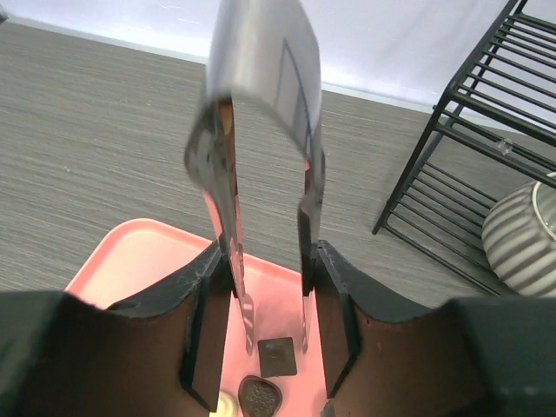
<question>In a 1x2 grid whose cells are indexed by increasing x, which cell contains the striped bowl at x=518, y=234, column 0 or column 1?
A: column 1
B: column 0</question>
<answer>A</answer>
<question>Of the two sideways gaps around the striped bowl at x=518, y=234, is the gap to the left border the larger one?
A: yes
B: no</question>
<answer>A</answer>
